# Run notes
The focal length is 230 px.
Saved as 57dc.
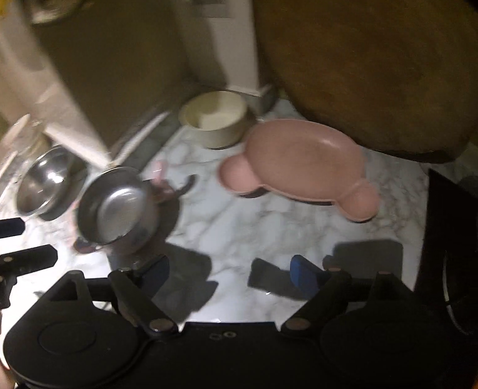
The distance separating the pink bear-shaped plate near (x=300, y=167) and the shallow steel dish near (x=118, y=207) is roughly 30.5 cm.
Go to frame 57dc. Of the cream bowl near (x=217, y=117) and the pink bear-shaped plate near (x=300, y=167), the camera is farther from the cream bowl.
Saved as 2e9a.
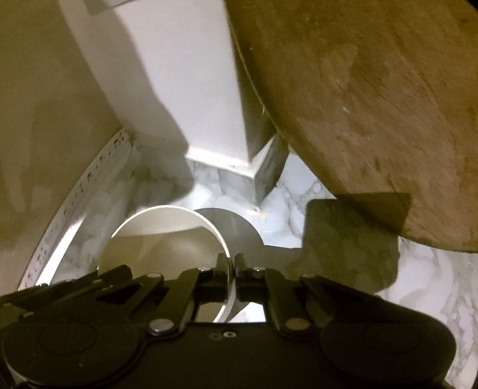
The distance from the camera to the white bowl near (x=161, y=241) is 18.9 cm.
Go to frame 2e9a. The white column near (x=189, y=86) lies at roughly 15.2 cm from the camera.
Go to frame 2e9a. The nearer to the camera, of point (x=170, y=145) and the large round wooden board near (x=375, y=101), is the large round wooden board near (x=375, y=101).
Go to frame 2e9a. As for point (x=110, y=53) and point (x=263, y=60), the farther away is point (x=110, y=53).
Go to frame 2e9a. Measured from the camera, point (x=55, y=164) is 16.8 cm away.
